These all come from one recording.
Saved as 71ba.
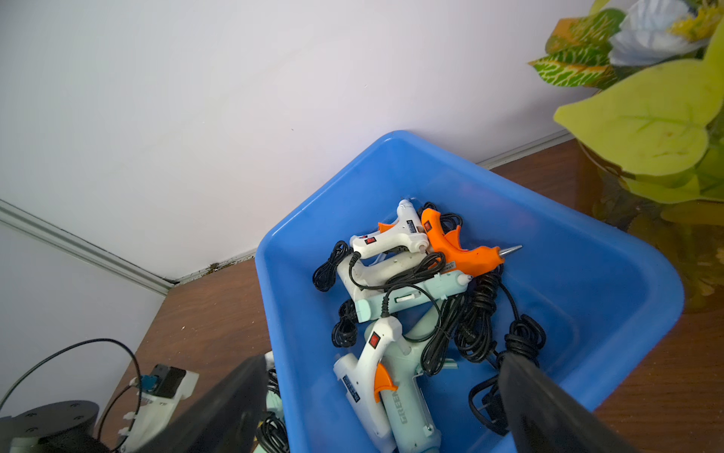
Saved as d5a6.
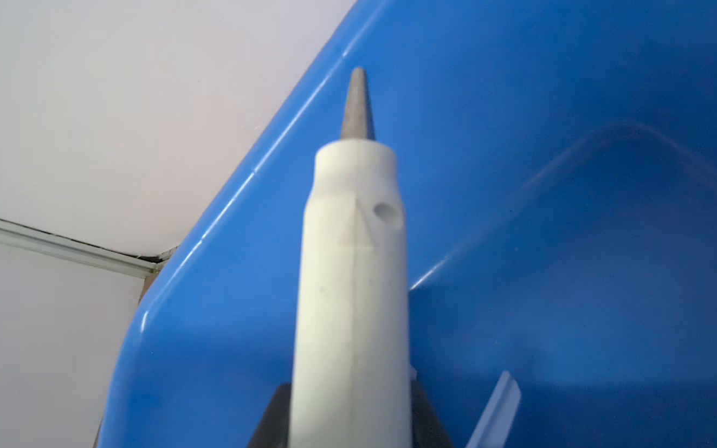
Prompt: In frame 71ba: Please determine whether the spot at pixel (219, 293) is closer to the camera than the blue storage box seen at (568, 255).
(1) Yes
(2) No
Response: 2

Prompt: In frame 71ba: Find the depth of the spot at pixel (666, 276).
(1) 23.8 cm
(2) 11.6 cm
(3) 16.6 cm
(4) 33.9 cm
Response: 3

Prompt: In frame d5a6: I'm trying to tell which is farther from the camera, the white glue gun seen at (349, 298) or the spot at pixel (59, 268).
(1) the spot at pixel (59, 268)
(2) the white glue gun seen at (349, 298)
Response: 1

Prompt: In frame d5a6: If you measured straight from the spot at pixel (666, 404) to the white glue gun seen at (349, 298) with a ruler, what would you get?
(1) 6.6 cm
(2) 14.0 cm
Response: 2

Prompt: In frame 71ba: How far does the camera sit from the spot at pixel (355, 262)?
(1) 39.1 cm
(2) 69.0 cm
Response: 1

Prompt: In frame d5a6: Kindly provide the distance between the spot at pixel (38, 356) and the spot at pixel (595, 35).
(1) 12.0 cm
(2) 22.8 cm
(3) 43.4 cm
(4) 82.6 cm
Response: 4

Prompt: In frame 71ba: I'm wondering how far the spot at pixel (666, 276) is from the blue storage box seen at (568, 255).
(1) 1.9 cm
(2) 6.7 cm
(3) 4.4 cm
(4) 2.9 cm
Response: 2

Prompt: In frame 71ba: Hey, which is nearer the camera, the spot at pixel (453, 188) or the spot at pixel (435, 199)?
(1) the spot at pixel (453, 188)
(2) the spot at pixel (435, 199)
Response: 1

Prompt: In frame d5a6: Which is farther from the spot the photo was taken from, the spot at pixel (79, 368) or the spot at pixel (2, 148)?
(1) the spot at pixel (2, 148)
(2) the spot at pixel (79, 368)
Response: 2

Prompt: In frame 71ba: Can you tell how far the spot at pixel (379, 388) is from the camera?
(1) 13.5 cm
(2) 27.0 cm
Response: 2

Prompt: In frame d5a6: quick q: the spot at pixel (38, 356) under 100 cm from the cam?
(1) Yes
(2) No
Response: 1

